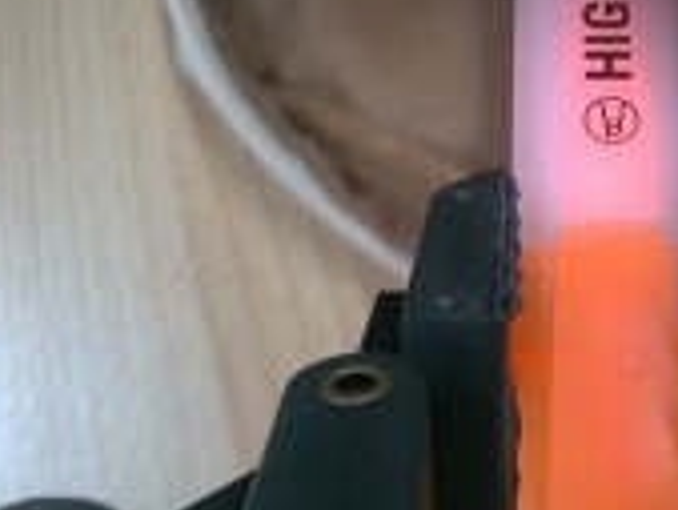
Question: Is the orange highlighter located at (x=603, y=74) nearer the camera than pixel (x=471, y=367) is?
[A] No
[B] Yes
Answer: [A]

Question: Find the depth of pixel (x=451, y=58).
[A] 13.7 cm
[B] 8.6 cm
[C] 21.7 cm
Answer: [A]

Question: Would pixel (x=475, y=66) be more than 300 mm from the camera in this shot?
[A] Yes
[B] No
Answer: [B]

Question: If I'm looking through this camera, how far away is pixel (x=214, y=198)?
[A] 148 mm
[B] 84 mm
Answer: [A]

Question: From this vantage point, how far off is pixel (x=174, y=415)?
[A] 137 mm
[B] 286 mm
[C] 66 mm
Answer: [A]

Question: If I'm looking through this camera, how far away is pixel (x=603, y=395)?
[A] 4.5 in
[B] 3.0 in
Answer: [B]

